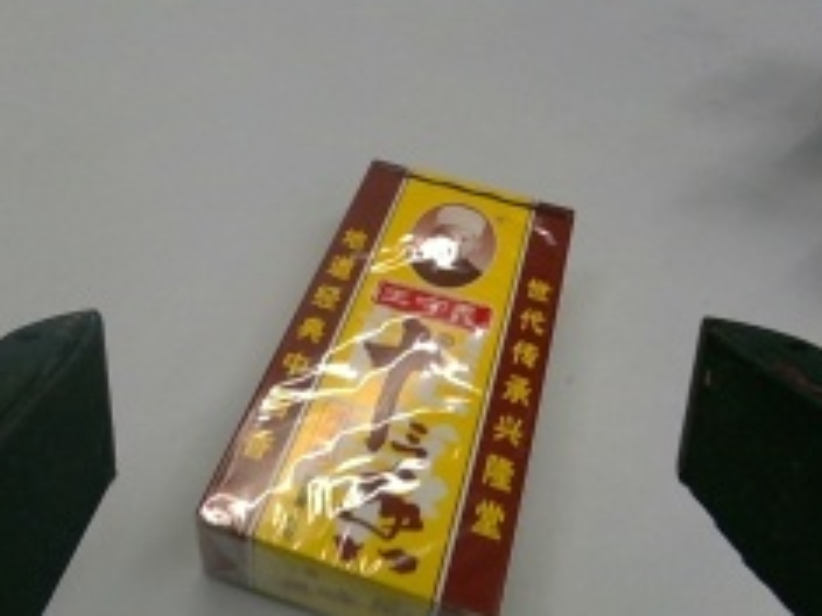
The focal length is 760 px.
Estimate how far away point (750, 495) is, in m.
0.083
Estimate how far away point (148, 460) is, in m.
0.175
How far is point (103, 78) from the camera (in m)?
0.280
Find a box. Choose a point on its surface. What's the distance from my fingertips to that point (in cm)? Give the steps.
Where the fingertips would meet: pixel (387, 365), depth ≈ 11.4 cm
Box: pixel (365, 488), depth ≈ 14.7 cm
Forward = object depth − fingertip depth = 14.7 − 11.4 = 3.3 cm
Right of the fingertips ≈ -0.1 cm
Down from the fingertips ≈ 2.6 cm
Total distance = √(forward² + right² + down²) = √(3.3² + (-0.1)² + 2.6²) = 4.2 cm
